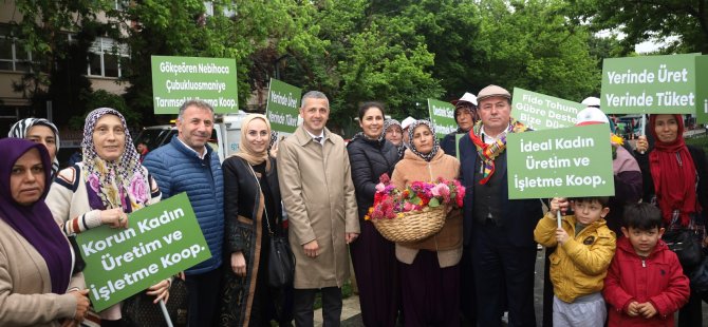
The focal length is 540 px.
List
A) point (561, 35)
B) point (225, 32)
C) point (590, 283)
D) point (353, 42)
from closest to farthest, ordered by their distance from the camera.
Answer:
point (590, 283), point (225, 32), point (353, 42), point (561, 35)

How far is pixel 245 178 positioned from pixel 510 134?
1904 millimetres

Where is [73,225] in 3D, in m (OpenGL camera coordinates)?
(-1.48, -0.33, -2.86)

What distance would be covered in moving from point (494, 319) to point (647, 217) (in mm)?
1416

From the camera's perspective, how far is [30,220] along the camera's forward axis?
242cm

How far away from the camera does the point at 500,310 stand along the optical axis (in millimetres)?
4230

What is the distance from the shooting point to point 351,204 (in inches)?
170

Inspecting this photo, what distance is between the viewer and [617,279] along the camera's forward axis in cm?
352

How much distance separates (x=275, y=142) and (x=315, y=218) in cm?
134

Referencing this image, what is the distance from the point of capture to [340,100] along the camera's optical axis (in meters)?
21.7

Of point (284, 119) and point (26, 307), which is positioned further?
point (284, 119)

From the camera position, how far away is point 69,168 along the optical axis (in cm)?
303

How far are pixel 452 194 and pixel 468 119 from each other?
255 centimetres

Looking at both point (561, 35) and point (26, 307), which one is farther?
point (561, 35)

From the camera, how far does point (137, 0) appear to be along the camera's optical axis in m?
14.5

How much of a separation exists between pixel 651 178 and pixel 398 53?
787 inches

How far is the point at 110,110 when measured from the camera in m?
3.22

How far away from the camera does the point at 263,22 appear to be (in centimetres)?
1650

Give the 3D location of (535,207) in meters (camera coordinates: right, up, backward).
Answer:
(1.34, -0.32, -3.99)

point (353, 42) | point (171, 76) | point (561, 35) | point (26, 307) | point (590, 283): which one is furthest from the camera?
point (561, 35)

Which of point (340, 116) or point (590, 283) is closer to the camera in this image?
point (590, 283)

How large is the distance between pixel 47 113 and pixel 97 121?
15850mm

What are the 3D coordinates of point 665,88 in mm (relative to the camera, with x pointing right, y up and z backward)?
(2460, 597, -4277)
